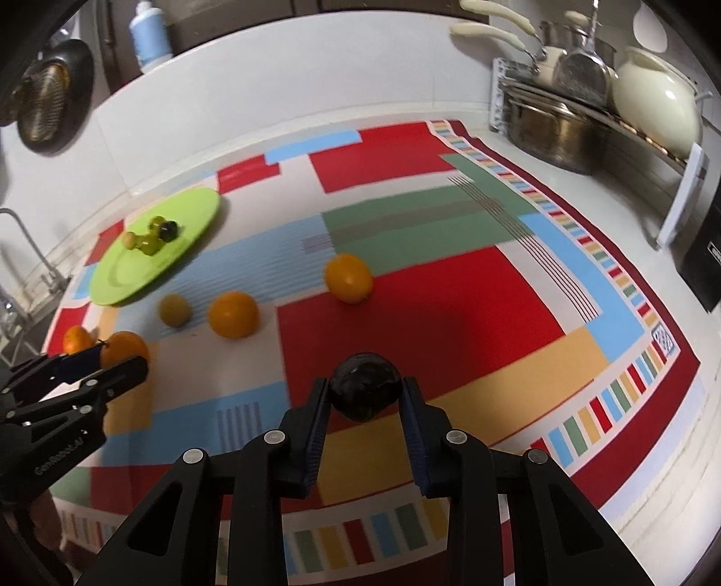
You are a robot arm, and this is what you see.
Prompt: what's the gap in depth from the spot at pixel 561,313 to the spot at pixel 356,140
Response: 21.5 centimetres

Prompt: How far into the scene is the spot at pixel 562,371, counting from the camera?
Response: 14.1 centimetres

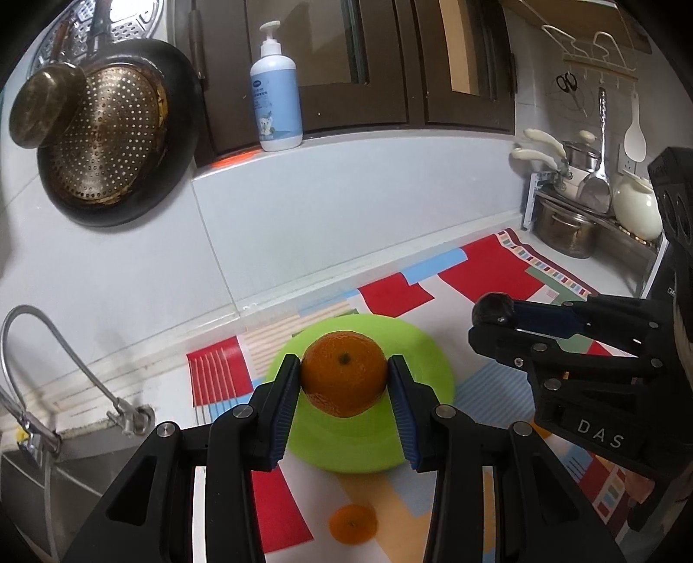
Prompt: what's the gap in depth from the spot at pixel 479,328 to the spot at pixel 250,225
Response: 18.4 centimetres

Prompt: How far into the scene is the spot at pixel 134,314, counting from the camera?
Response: 29.1 centimetres

